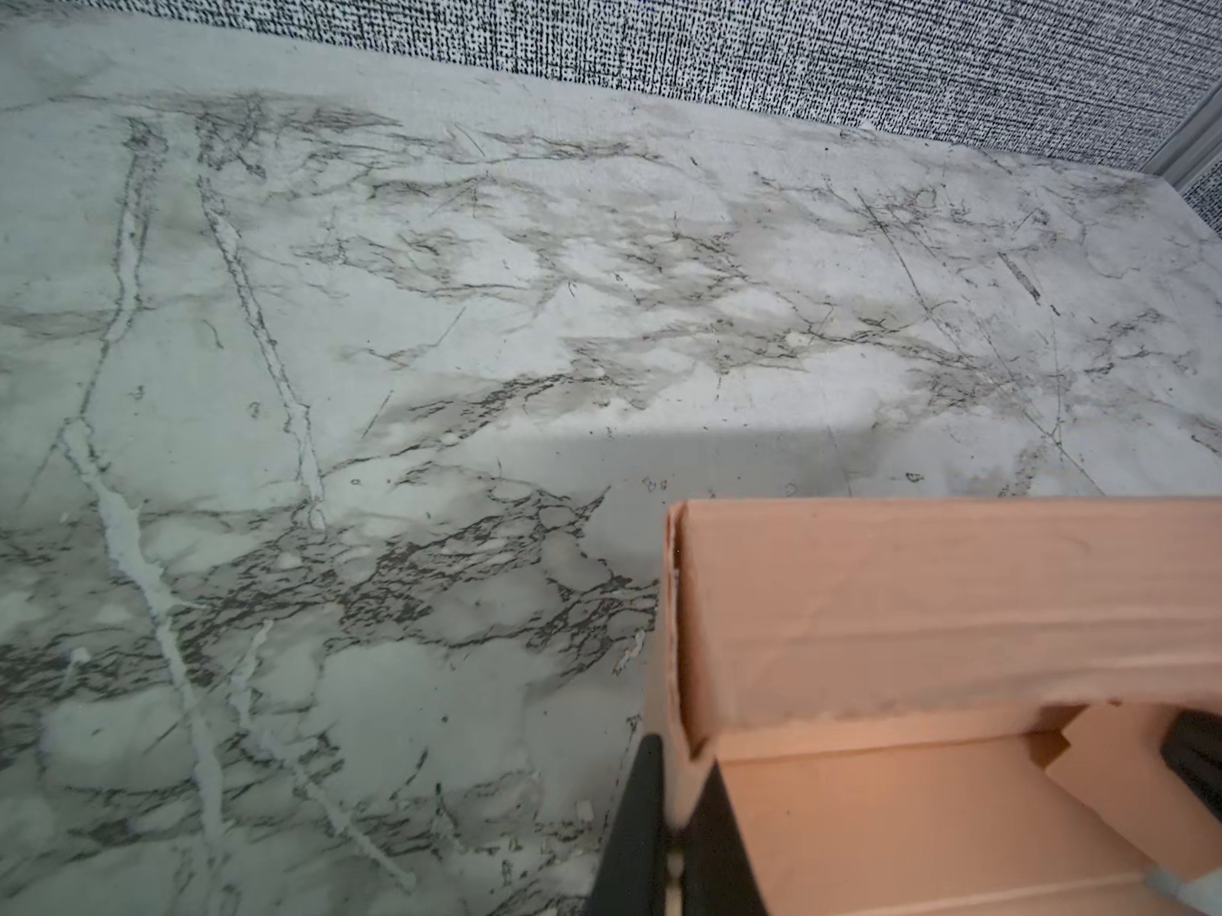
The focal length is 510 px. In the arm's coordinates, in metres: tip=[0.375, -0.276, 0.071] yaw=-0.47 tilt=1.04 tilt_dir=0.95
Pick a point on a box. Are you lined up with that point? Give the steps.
Box: pixel (921, 646)
Going straight down, the gripper lands at: (607, 785)
Offset right in the picture ≈ 0.031 m
Offset up in the picture ≈ 0.014 m
Picture right, in the arm's axes = (cos(yaw), sin(yaw)) = (cos(-0.47), sin(-0.47)) = (0.892, -0.453)
Picture up, in the arm's axes = (-sin(yaw), cos(yaw)) = (0.453, 0.892)
Move = offset right × picture right + offset up × picture up = 0.031 × (0.892, -0.453) + 0.014 × (0.453, 0.892) = (0.034, -0.002) m
Goal = tip + move = (0.375, -0.276) + (0.034, -0.002) = (0.409, -0.278) m
Length of the move = √(0.034² + (-0.002)²) = 0.034 m
Lined up (within 0.02 m)? 0.034 ≥ 0.02, so no
